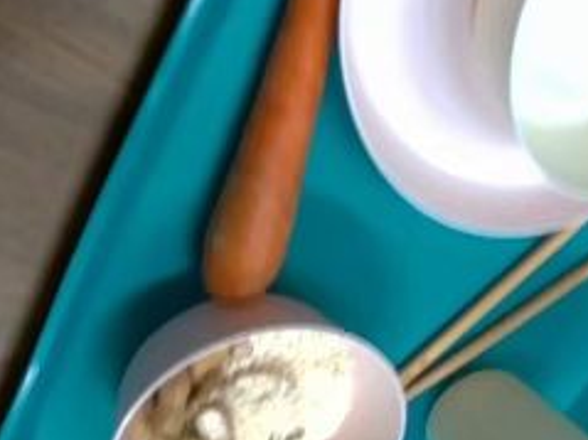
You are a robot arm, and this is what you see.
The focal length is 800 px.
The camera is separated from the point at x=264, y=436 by 13.0 in.
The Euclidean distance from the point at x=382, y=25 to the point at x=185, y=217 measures 3.9 in.
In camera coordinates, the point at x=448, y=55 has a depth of 11.8 in.
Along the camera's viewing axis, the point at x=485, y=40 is 10.8 in out.
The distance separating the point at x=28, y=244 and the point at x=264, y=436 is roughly 4.8 in.
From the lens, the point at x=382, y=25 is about 11.1 in away.
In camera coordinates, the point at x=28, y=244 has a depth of 11.4 in.
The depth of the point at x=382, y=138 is 11.6 in.
